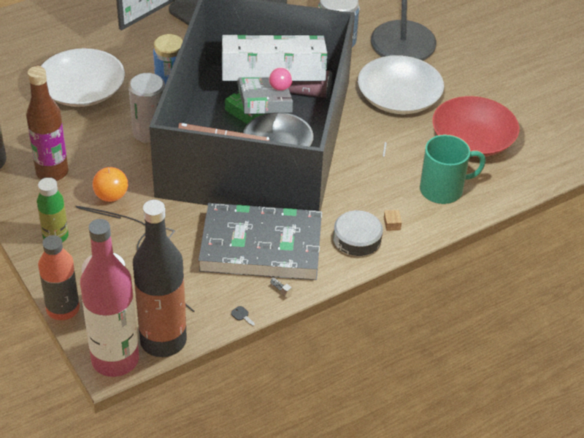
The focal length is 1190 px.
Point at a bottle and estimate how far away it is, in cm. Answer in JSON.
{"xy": [52, 210], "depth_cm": 199.5}
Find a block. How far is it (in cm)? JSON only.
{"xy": [392, 220], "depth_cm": 209.3}
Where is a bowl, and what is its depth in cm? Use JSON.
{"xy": [83, 77], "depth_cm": 236.6}
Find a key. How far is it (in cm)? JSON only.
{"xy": [241, 314], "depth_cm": 195.3}
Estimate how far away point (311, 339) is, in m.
3.11
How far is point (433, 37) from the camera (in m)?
2.47
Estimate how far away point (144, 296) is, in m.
1.79
